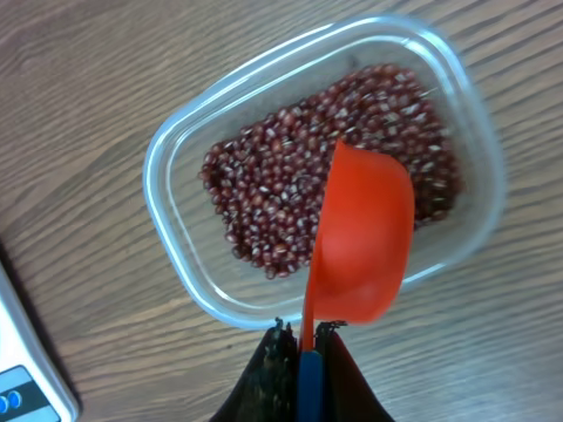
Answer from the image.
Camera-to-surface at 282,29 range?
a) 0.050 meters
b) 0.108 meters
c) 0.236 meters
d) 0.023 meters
c
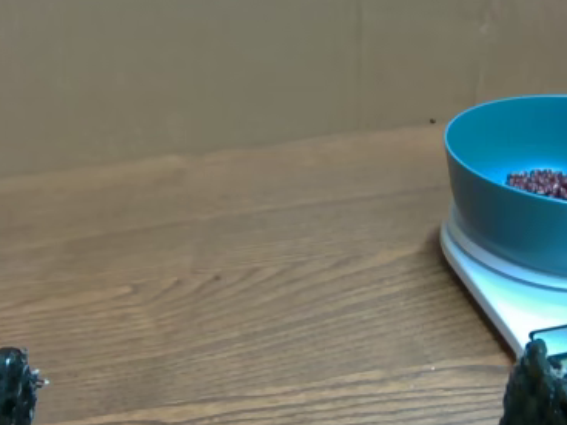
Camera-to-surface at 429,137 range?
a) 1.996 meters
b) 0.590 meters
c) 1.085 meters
b
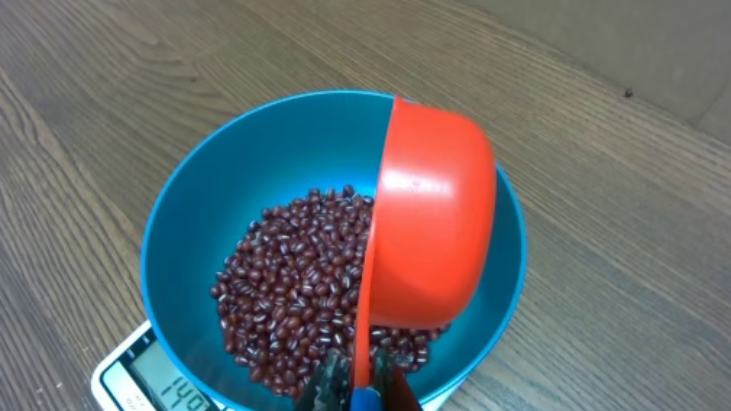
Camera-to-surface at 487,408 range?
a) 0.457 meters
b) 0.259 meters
b
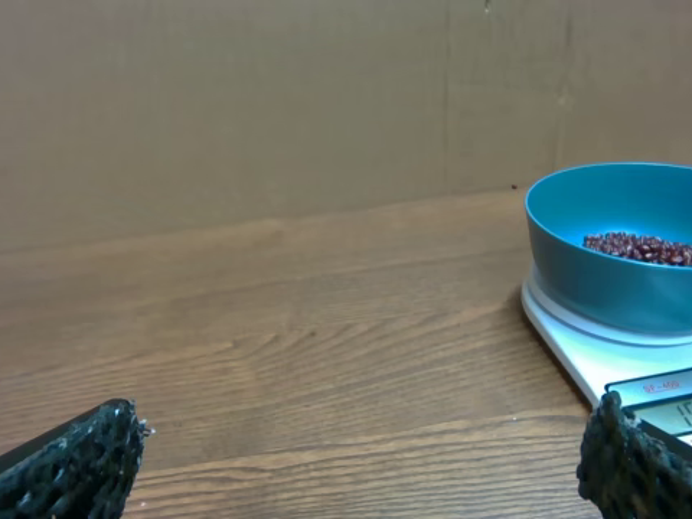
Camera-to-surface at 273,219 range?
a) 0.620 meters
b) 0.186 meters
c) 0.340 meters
a
